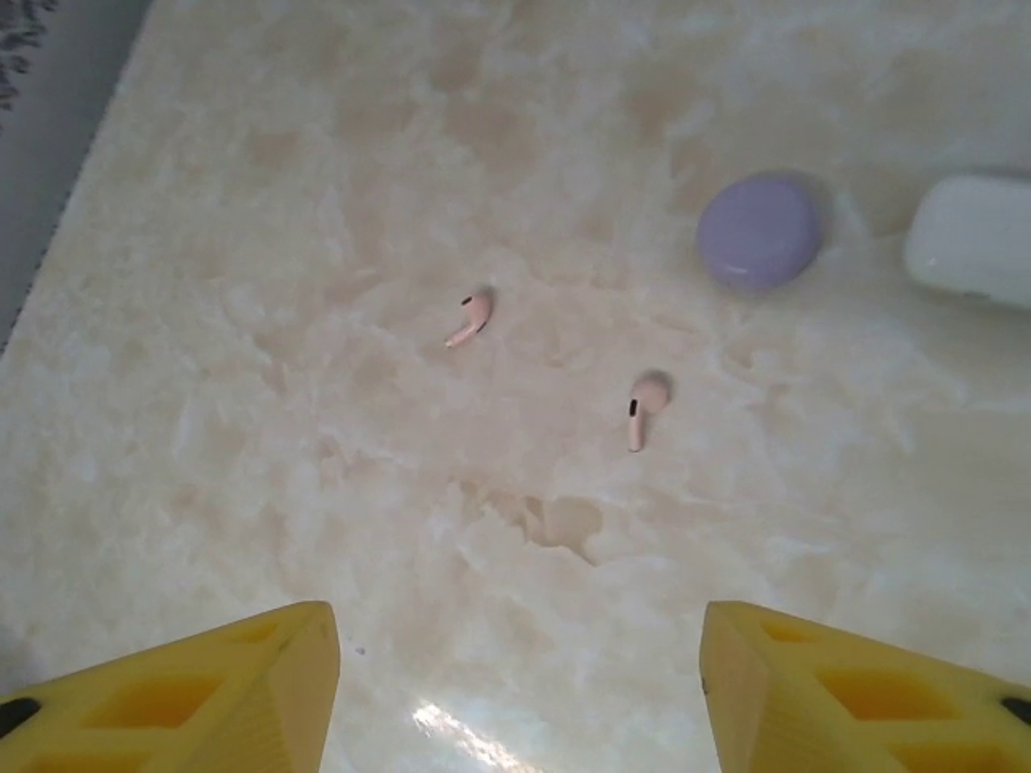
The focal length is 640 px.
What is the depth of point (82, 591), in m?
0.42
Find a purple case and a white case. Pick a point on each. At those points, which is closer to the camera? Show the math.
Purple case: at (759, 231), depth ≈ 26.5 cm
White case: at (972, 239), depth ≈ 23.2 cm
Comparison: 23.2 < 26.5
Closer to the camera: white case
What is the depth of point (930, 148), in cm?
26.2
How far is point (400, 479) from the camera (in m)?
0.34
